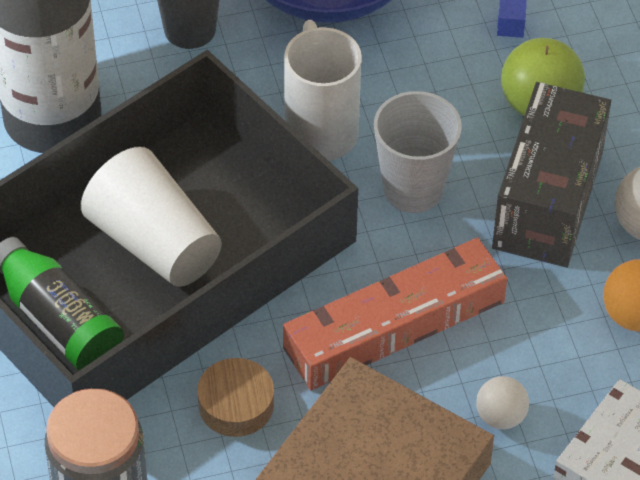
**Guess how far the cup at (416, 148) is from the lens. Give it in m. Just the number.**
2.12

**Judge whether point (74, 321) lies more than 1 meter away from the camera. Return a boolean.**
true

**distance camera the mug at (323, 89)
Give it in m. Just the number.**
2.06

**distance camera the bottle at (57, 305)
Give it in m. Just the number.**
1.99

